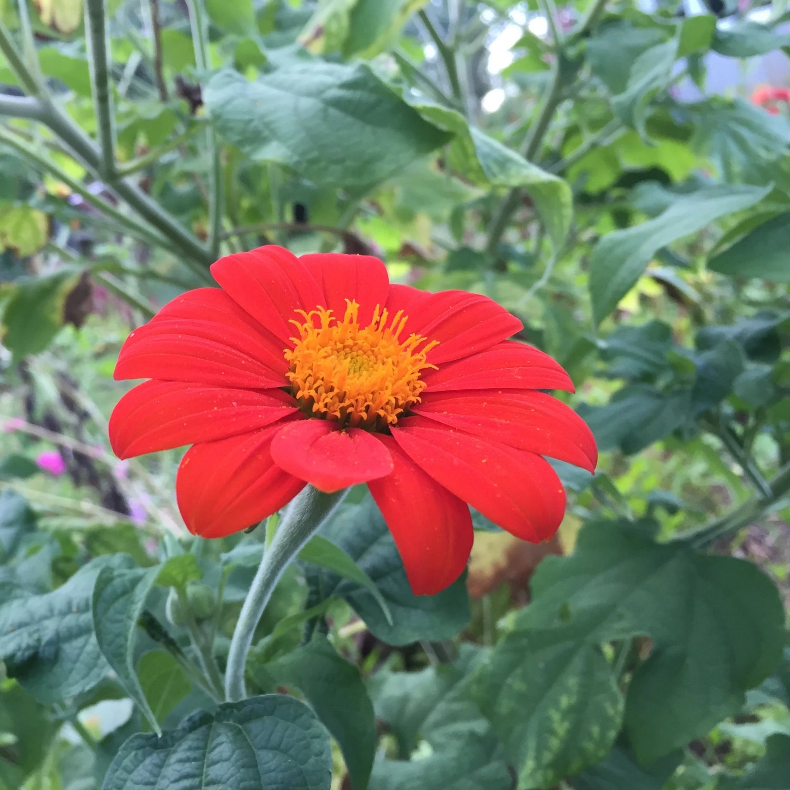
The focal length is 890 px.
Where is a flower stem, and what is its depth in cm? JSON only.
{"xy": [271, 574], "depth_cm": 13.8}
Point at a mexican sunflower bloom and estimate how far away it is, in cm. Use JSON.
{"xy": [351, 404], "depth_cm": 14.8}
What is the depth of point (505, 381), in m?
0.150
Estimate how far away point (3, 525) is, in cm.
22.3
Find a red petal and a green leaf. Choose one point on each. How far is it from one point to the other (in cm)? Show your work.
Red petal: pixel (189, 415), depth ≈ 12.9 cm
Green leaf: pixel (323, 121), depth ≈ 18.1 cm
Gap across the image ≈ 6.1 cm
Depth gap = 18.1 - 12.9 = 5.2 cm
Straight-line distance = √(gap across the image² + depth gap²) = √(6.1² + 5.2²) = 8.0 cm
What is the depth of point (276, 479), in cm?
12.4
